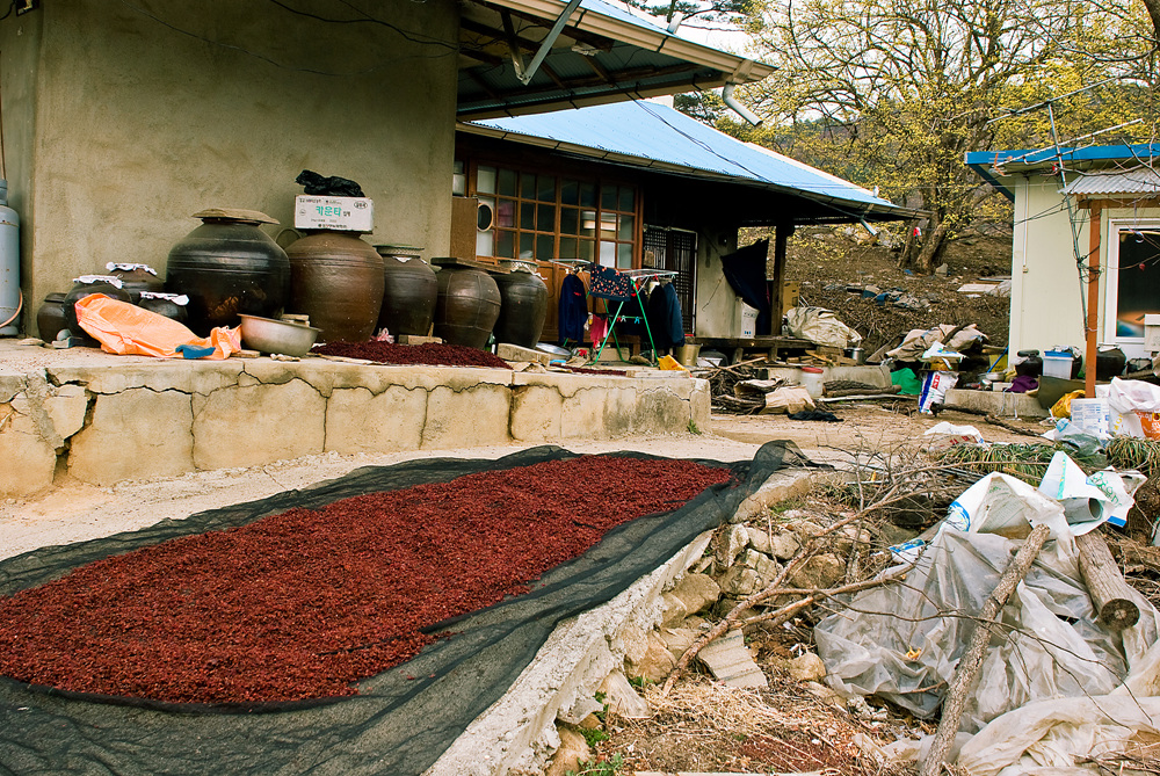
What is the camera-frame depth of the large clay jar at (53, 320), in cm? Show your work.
Edge pixels: (50, 292), (51, 342)
Actual size across the line of sight ~ 28.8 cm
Size in the image = sqrt((51 - 50)**2 + (342 - 292)**2) = 50 px
Focal length ~ 860 px
Depth = focal length * actual size / size in the image = 860 * 28.8 / 50 = 495.4 cm
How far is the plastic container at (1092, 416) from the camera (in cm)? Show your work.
Edge pixels: (1099, 398), (1099, 438)
Actual size across the line of sight ~ 27.3 cm
Size in the image = 438 - 398 = 40 px
Depth = focal length * actual size / size in the image = 860 * 27.3 / 40 = 587.0 cm
